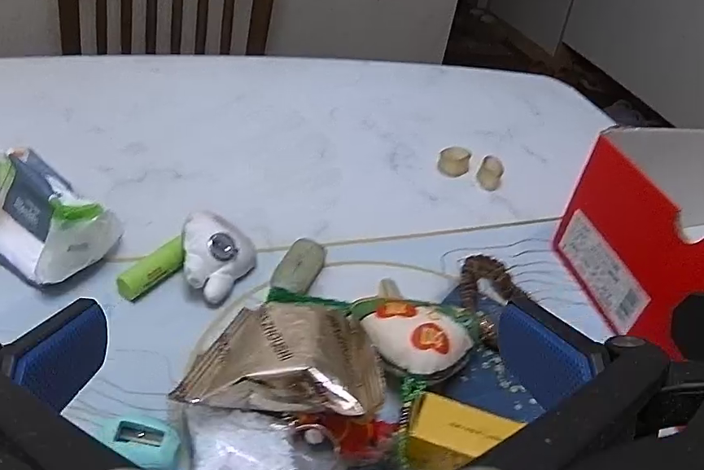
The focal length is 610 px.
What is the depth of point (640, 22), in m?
2.234
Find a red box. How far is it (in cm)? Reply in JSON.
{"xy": [669, 217], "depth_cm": 34.4}
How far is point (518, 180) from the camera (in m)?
0.545
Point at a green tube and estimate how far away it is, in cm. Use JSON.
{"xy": [149, 271], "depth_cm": 36.7}
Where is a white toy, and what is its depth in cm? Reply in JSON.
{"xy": [217, 249], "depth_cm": 37.6}
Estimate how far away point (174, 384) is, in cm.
31.7
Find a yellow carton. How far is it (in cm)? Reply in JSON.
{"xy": [452, 433], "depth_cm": 27.9}
